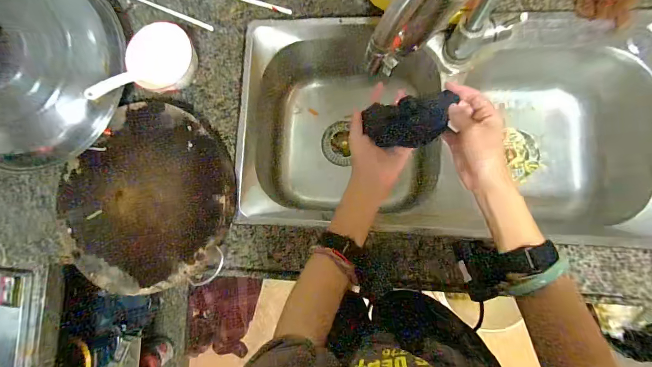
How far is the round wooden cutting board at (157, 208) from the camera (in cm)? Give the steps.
Opposite edges: (148, 98), (148, 294)
True size ≈ 36.6 cm
Size in pixels = 294 - 98 = 196 px
Focal length ≈ 330 px
Depth = focal length * true size / size in pixels = 330 * 36.6 / 196 = 61.6 cm
